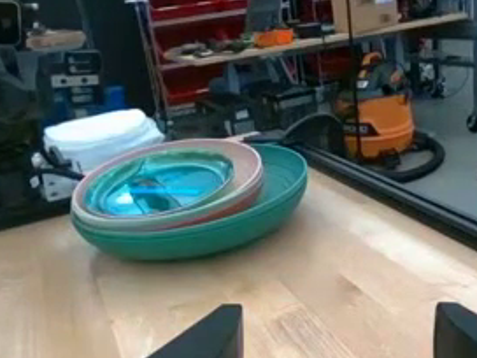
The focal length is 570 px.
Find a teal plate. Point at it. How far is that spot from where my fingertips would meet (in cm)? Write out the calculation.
Where the fingertips would meet: at (336, 325), depth ~ 10.9 cm
Teal plate: at (167, 181), depth ~ 60.9 cm
Forward = object depth - fingertip depth = 60.9 - 10.9 = 50.0 cm
Right of the fingertips ~ -13.2 cm
Down from the fingertips ~ -6.9 cm
Straight-line distance = sqrt(forward**2 + right**2 + down**2) = sqrt(50.0**2 + (-13.2)**2 + (-6.9)**2) = 52.2 cm
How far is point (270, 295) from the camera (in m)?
0.462
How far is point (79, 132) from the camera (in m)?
2.409
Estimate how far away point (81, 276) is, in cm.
53.9
